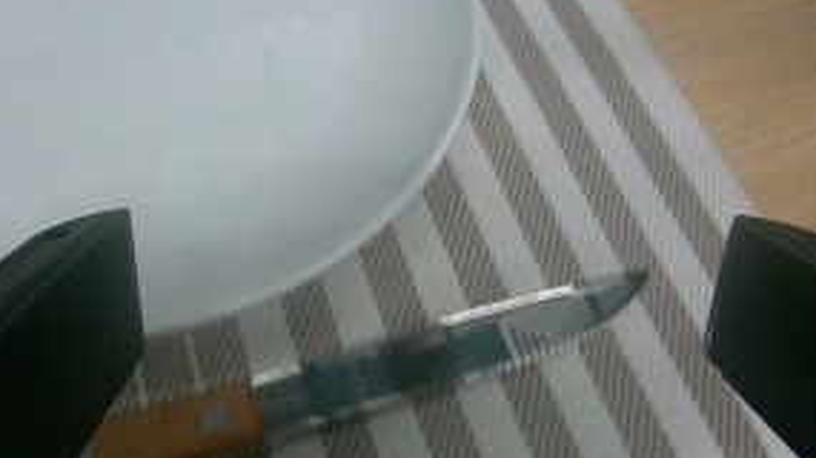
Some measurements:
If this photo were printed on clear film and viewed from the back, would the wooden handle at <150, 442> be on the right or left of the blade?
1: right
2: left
1: right
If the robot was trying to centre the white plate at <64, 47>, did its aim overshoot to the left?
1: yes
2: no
2: no
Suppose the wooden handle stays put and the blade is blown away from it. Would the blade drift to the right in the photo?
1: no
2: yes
2: yes
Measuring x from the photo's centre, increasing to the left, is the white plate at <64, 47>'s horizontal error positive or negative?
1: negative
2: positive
2: positive
